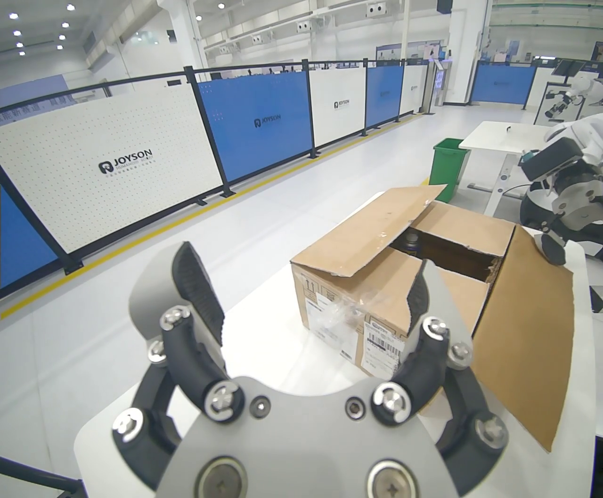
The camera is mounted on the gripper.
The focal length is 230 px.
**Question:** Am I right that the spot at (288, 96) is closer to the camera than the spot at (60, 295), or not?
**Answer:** No.

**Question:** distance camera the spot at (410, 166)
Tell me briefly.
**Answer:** The spot at (410, 166) lies at roughly 2.64 m from the camera.

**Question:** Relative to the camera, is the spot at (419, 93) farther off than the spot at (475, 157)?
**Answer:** Yes.

